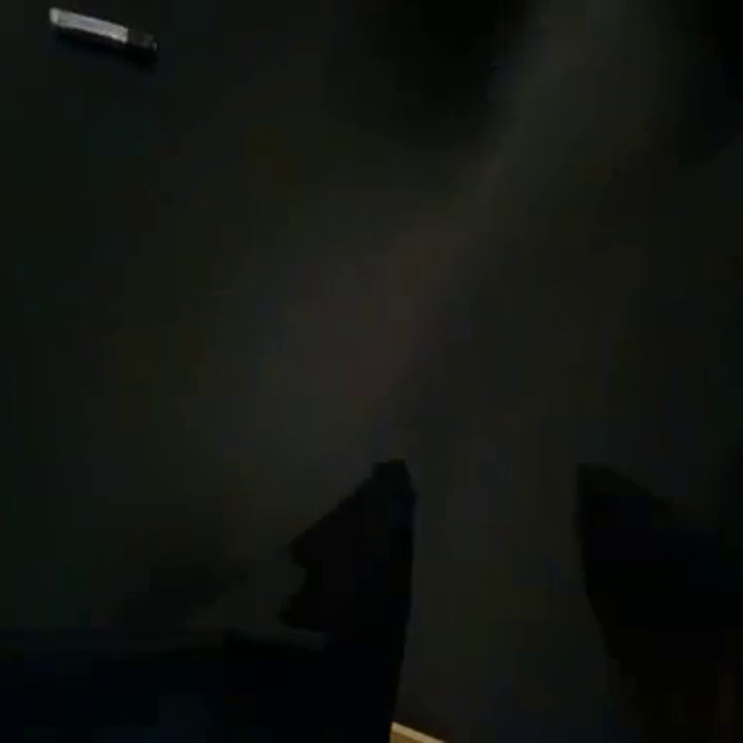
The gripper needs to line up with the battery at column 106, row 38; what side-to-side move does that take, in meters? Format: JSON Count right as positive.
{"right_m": -0.156}
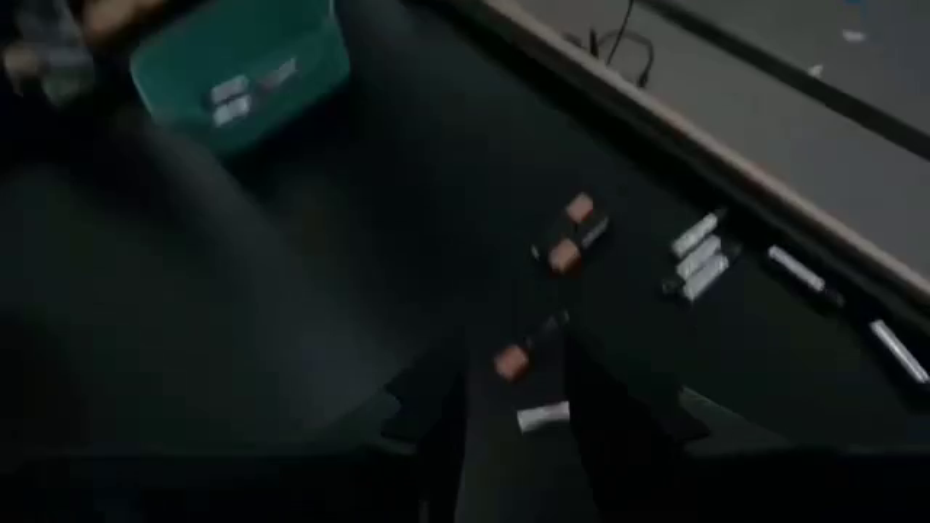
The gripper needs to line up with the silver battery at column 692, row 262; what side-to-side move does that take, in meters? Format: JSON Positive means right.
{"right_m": 0.117}
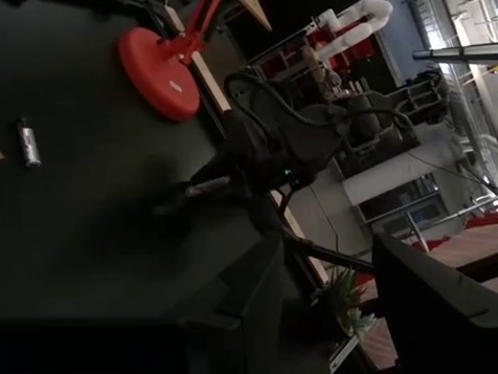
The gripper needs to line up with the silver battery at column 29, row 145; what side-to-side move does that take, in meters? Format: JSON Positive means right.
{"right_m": -0.226}
